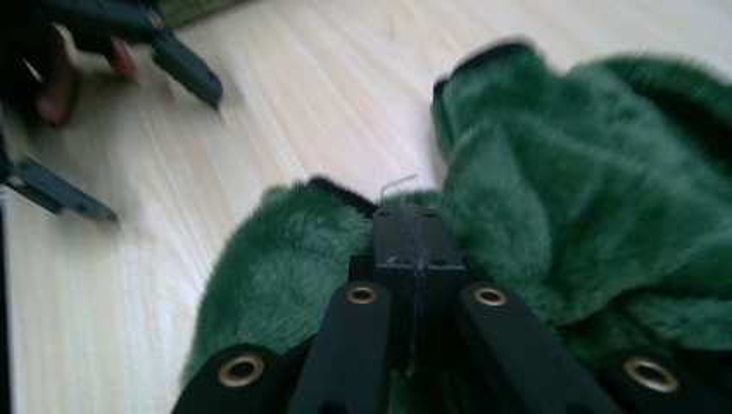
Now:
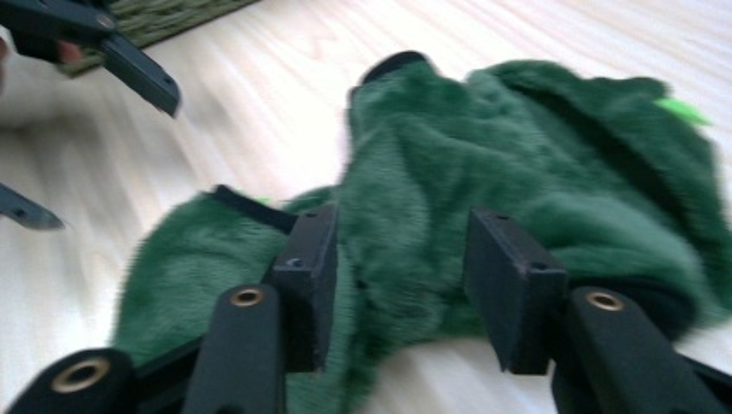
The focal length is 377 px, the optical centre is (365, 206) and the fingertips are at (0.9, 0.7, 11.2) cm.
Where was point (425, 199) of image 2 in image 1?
[545, 209]
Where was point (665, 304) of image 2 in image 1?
out of view
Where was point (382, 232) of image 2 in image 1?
[500, 246]
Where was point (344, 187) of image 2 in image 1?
[452, 190]
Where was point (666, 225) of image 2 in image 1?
out of view
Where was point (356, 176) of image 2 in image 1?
[465, 178]
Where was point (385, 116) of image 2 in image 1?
[490, 113]
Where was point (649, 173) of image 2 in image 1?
out of view
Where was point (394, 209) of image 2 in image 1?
[514, 220]
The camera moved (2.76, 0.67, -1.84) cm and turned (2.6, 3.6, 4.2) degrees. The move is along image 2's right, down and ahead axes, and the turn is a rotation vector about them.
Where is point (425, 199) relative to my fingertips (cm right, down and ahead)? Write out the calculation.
Same point in image 1: (545, 209)
Lens distortion: small
With the camera's turn undone = (545, 209) rotated by (-2.6, -3.6, -4.2) degrees = (517, 214)
Parallax in x = 517 - 425 = 92 px
Pixels from centre = 517 - 365 = 152 px
Depth = (focal length · move right - pixels from centre · move ahead) / parallax = (377 · 2.76 - 152 · (-1.84)) / 92 = (1040.52 - (-279.68)) / 92 = 1320.2 / 92 = 14.3 cm
Right of the camera = (x - centre x) · depth / focal length = (425 - 365) · 14.3 / 377 = 2.3 cm
Down from the camera = (y - centre y) · depth / focal length = (199 - 206) · 14.3 / 377 = -0.3 cm
Offset = (right, down, depth) - fingertips = (2.3, -0.3, 14.3) - (0.9, 0.7, 11.2) = (1.4, -1.0, 3.1) cm
Between the fingers? no
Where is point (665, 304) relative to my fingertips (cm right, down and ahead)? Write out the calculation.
Same point in image 1: out of view, so can't triangulate
Depth ≈ 10.3 cm
Right of the camera = (x - centre x) · depth / focal length = (665 - 365) · 10.3 / 377 = 8.2 cm
Down from the camera = (y - centre y) · depth / focal length = (304 - 206) · 10.3 / 377 = 2.7 cm
Offset = (right, down, depth) - fingertips = (8.2, 2.7, 10.3) - (0.9, 0.7, 11.2) = (7.3, 2.0, -0.9) cm
Between the fingers? no
